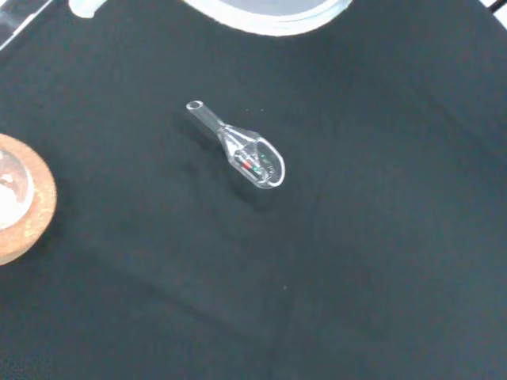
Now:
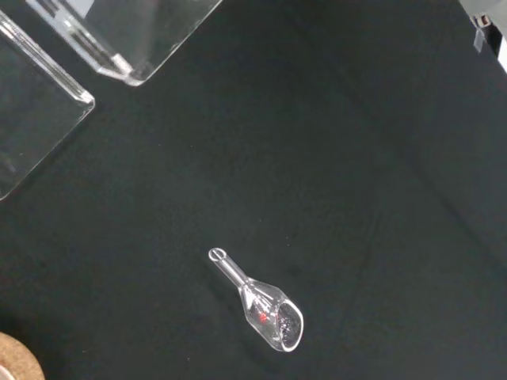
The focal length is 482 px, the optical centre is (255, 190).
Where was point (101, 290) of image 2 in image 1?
[93, 130]
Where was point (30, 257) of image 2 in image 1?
[27, 99]
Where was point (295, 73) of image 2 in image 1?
out of view
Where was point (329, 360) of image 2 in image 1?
[315, 202]
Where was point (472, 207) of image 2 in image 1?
[438, 87]
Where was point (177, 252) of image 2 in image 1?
[157, 105]
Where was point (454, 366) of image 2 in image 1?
[440, 217]
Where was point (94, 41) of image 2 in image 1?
out of view
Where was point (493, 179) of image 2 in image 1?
[456, 64]
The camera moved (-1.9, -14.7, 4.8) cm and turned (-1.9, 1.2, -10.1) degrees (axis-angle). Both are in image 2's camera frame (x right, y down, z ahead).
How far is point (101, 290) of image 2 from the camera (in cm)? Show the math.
Match in image 1: (93, 130)
Lens distortion: small
Without the rotation = (93, 130) rotated by (1.9, -1.2, 10.1) degrees = (95, 85)
Shift in y = 85 − 290 = -205 px
Pixels from centre = 85 − 190 = -105 px
Depth = (focal length × move down − pixels from centre × move ahead) / shift = (482 × (-14.7) − (-105) × 4.8) / (-205) = (-7085.4 − (-504)) / (-205) = -6581.4 / (-205) = 32.1 cm
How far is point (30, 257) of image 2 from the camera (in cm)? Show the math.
Match in image 1: (27, 99)
Lens distortion: small
Without the rotation = (27, 99) rotated by (1.9, -1.2, 10.1) degrees = (34, 41)
Shift in y = 41 − 257 = -216 px
Pixels from centre = 41 − 190 = -149 px
Depth = (focal length × move down − pixels from centre × move ahead) / shift = (482 × (-14.7) − (-149) × 4.8) / (-216) = (-7085.4 − (-715.2)) / (-216) = -6370.2 / (-216) = 29.5 cm
